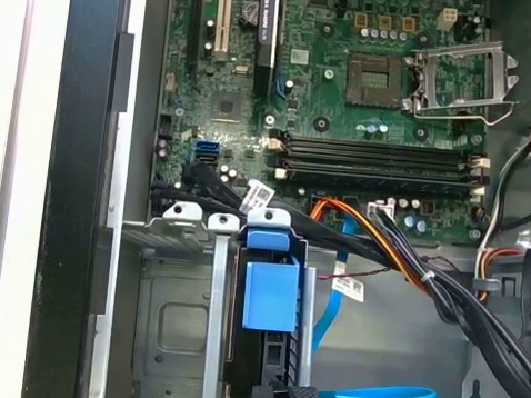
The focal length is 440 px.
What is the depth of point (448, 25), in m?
0.332
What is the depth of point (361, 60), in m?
0.333
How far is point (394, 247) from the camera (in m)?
0.267
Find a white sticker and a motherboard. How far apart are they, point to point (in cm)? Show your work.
White sticker: pixel (260, 195), depth: about 24.7 cm
Motherboard: pixel (297, 65), depth: about 33.2 cm
Gap in the image plane: about 11.1 cm
Depth gap = 33.2 - 24.7 = 8.5 cm
Distance = sqrt(gap in the image plane^2 + depth gap^2) = sqrt(11.1^2 + 8.5^2) = 14.0 cm
